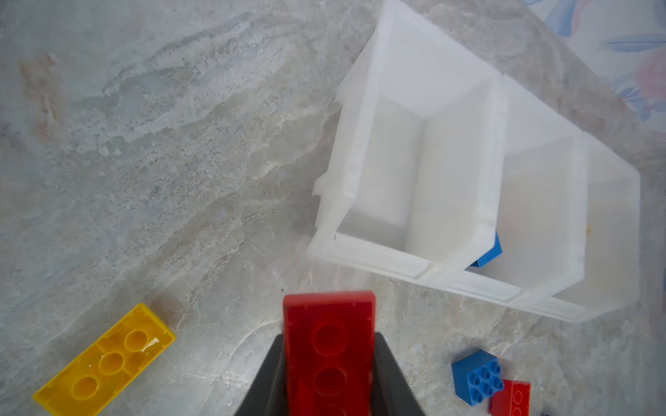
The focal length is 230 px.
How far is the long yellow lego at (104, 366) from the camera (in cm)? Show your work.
Physical size ~ 3.2 cm
Opposite edges: (88, 348), (123, 389)
Size in pixels = sqrt((123 - 88)**2 + (389 - 348)**2) = 54 px
Depth = focal length * physical size / size in pixels = 230 * 3.2 / 54 = 13.6 cm
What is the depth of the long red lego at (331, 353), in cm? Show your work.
Physical size ~ 2.8 cm
Opposite edges: (285, 353), (373, 353)
Size in pixels = 373 - 285 = 88 px
Depth = focal length * physical size / size in pixels = 230 * 2.8 / 88 = 7.3 cm
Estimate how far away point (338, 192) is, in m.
0.146
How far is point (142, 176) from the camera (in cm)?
17.3
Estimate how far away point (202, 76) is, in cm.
19.3
